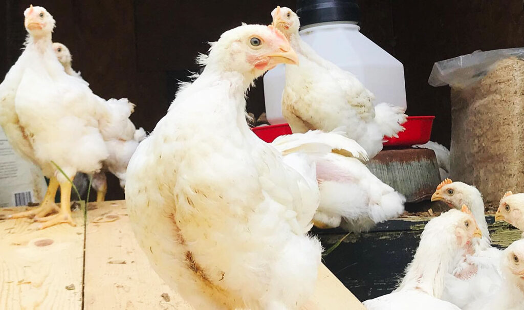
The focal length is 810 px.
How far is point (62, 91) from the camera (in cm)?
145.6
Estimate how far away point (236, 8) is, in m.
1.86
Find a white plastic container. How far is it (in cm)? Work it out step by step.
Pixel: (346, 59)
Edges: (264, 75), (399, 62)
Size in pixels = √((399 − 264)² + (75 − 62)²) = 136 px
True size ≈ 25.7 cm
Distance = focal length × true size / size in pixels = 810 × 25.7 / 136 = 153.1 cm
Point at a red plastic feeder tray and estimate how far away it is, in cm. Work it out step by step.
Pixel: (402, 139)
Edges: (254, 132), (430, 132)
Size in pixels = 430 − 254 = 176 px
True size ≈ 33.7 cm
Distance = focal length × true size / size in pixels = 810 × 33.7 / 176 = 155.1 cm
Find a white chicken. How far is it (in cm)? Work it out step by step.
Pixel: (112, 135)
Edges: (62, 44), (124, 186)
Size in pixels = √((124 − 62)² + (186 − 44)²) = 155 px
True size ≈ 30.9 cm
Distance = focal length × true size / size in pixels = 810 × 30.9 / 155 = 161.5 cm
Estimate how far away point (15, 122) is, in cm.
145.9
